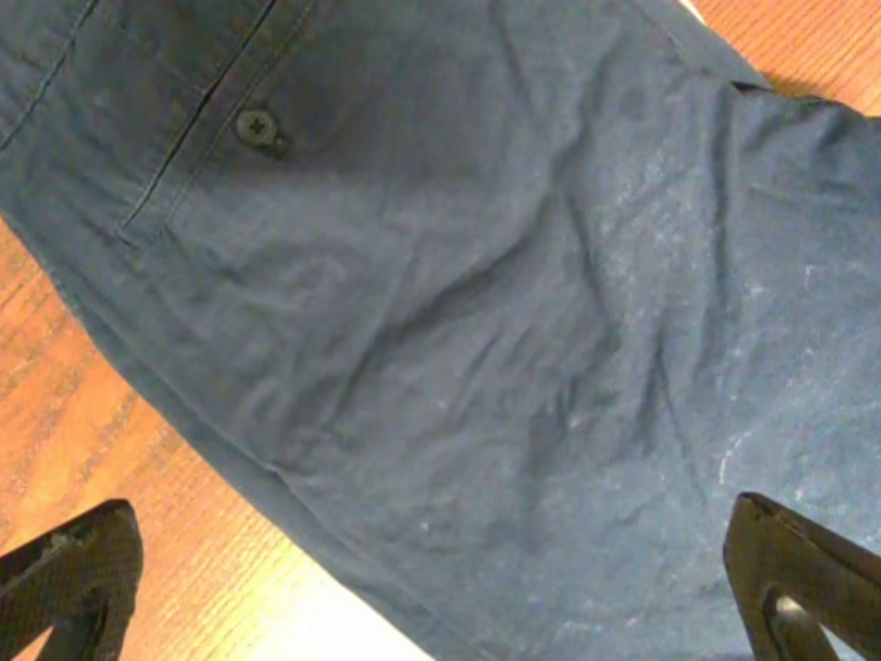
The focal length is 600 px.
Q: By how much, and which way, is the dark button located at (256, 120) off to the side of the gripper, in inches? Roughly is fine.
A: Left by 3 inches.
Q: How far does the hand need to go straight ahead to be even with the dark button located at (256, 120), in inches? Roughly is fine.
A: 7 inches.
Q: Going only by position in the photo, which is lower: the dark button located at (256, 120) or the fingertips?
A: The fingertips.
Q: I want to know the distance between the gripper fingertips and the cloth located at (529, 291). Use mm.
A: 167 millimeters.
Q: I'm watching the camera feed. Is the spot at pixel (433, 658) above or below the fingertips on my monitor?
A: Below.
